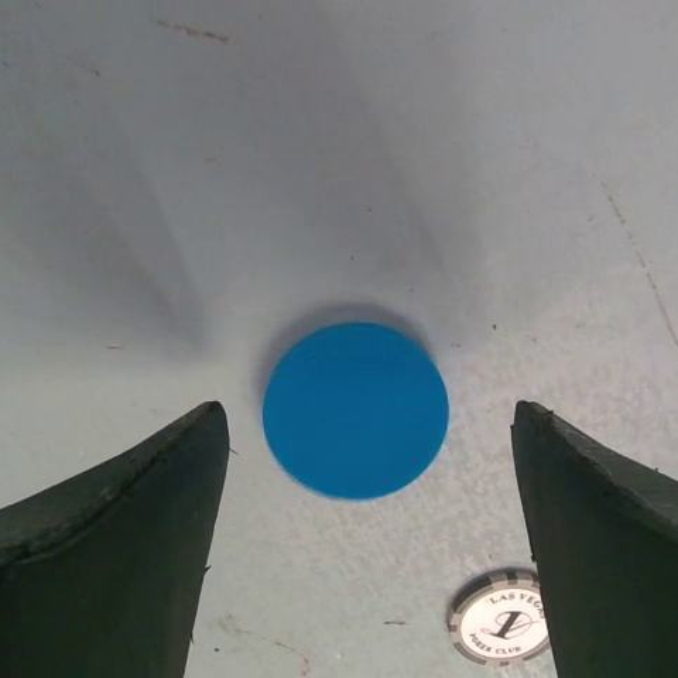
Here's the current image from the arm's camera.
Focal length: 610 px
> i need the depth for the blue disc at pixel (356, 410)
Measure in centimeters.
16.3 cm
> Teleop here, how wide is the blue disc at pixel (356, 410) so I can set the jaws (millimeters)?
50 mm
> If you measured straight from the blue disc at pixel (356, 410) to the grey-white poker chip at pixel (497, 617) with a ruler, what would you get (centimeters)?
9.7 cm
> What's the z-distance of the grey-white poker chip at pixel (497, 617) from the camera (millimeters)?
203 mm
